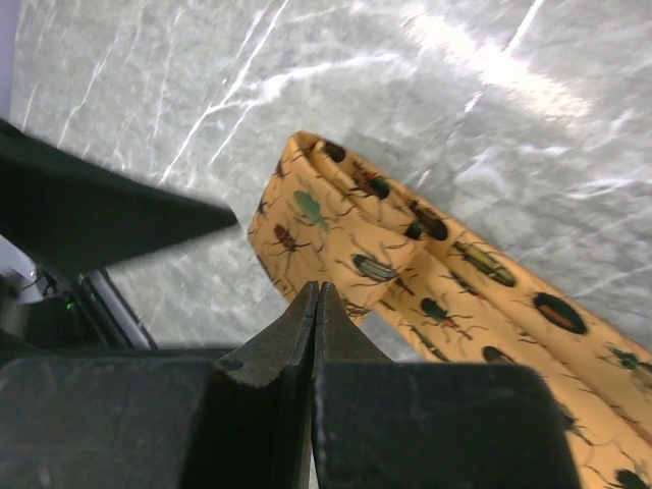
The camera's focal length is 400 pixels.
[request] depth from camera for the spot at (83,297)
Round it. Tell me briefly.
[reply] 43 cm or so.
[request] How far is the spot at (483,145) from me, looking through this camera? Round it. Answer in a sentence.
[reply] Its depth is about 18 cm.
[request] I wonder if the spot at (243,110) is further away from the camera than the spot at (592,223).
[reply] yes
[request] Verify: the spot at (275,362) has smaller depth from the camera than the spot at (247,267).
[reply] yes
